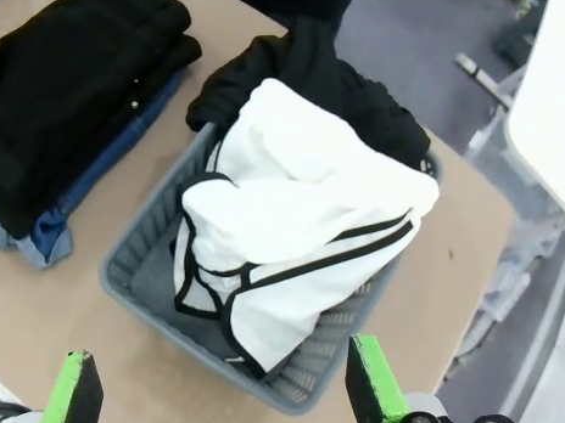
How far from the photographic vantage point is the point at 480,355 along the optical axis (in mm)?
1532

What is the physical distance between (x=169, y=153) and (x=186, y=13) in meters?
0.175

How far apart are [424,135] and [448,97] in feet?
4.963

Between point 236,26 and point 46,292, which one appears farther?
point 236,26

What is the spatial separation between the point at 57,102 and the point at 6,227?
143 millimetres

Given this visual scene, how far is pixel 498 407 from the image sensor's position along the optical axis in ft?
4.914

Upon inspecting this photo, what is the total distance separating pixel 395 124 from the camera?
1.442 ft

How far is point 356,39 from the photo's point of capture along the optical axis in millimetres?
1754

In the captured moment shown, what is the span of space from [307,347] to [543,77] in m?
0.708

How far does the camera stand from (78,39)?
462 millimetres

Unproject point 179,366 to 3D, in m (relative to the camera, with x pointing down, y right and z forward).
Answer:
(0.170, -0.111, 0.456)

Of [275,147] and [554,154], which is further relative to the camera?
[554,154]

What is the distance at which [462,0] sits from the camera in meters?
2.018

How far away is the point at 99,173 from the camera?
1.535 ft

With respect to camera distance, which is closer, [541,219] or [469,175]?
[469,175]

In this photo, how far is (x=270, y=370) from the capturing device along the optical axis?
46.3 cm

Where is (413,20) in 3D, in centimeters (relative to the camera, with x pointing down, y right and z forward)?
(-89.2, 61.8, 187.6)

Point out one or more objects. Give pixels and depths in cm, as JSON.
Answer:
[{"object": "folded black garment", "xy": [55, 85], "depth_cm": 43.1}]
